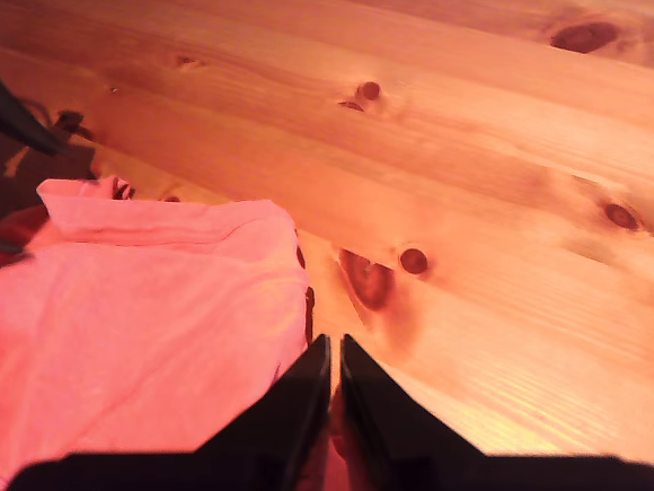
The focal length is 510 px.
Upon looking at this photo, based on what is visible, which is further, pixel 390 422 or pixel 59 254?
pixel 59 254

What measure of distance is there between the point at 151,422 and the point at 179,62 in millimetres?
267

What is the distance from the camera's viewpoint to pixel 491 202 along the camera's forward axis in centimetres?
28.5

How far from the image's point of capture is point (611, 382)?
229 millimetres

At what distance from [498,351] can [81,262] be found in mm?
224

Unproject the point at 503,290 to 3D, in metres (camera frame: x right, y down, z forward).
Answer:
(0.089, 0.023, 0.258)

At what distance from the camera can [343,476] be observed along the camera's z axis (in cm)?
22.8

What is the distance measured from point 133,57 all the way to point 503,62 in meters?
0.276

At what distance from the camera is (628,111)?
301 mm

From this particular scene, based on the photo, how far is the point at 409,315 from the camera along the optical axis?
0.852 feet

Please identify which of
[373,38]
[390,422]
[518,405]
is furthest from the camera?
[373,38]

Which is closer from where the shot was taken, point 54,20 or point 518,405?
point 518,405

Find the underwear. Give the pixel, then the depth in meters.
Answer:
(127,331), 0.266 meters

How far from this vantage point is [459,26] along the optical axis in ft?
1.186

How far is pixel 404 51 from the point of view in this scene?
357mm

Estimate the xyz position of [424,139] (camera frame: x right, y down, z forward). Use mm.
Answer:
(60, -65, 315)

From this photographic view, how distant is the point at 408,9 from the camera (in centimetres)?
38.0

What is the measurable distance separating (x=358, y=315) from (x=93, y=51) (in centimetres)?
32.0
